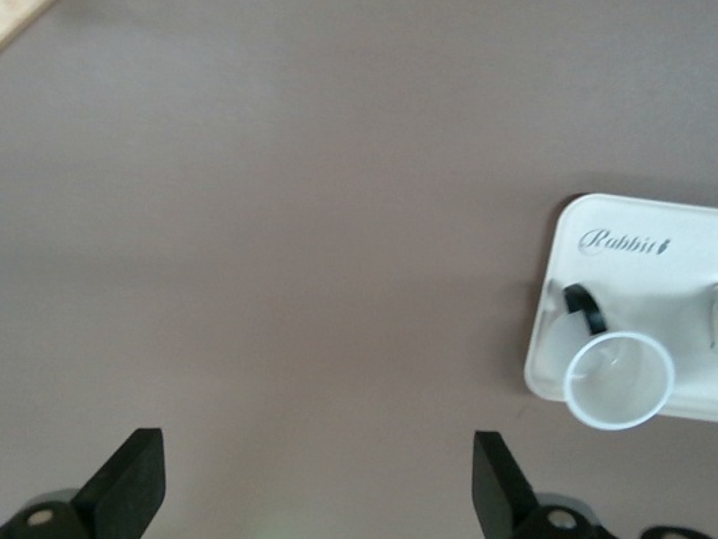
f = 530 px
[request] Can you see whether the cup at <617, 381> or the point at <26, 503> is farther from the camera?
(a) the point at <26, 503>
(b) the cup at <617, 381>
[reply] a
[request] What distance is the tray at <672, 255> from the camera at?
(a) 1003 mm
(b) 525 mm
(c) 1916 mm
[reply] b
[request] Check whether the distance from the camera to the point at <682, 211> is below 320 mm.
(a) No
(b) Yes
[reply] a
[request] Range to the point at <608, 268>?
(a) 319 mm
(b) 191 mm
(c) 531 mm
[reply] c
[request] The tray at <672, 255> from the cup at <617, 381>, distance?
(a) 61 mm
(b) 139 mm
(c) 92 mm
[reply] b
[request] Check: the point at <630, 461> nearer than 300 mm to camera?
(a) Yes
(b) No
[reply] b
